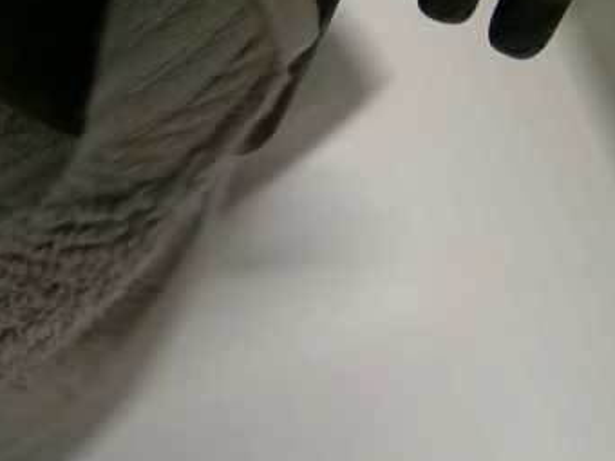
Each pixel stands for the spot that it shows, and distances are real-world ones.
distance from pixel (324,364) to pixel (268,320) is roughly 37 millimetres
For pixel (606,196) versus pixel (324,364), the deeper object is pixel (606,196).
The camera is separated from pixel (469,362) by 406 millimetres.
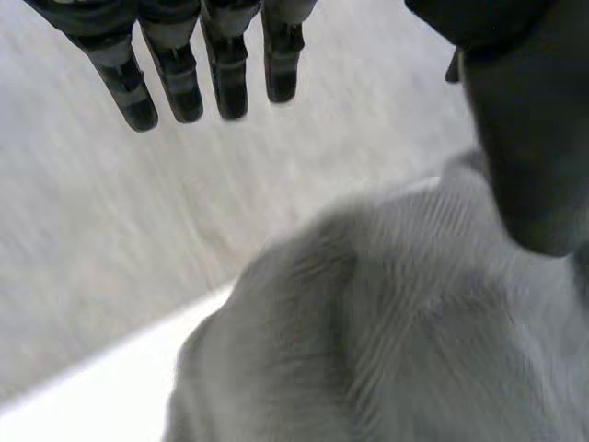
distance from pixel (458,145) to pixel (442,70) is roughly 218 millimetres
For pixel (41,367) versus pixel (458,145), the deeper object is pixel (458,145).
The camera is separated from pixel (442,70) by 1021 millimetres.
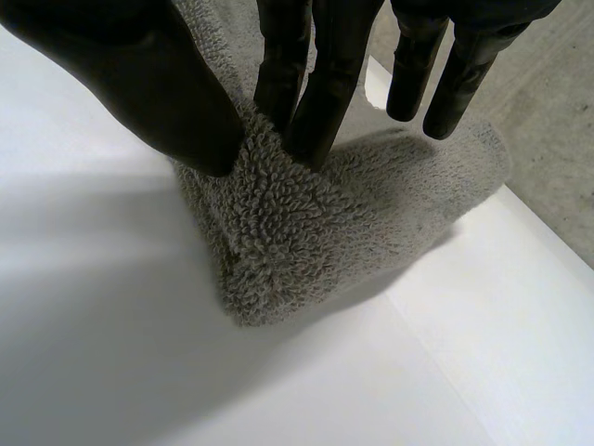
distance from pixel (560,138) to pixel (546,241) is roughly 176 millimetres
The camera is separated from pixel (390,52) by 742 millimetres.
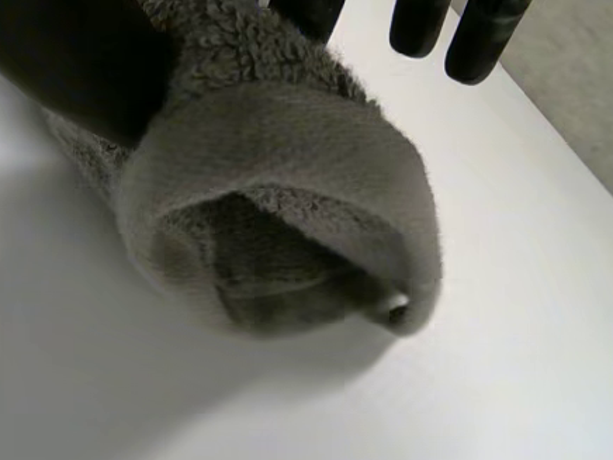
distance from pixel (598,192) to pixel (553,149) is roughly 70 millimetres
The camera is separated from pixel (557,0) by 613 millimetres.
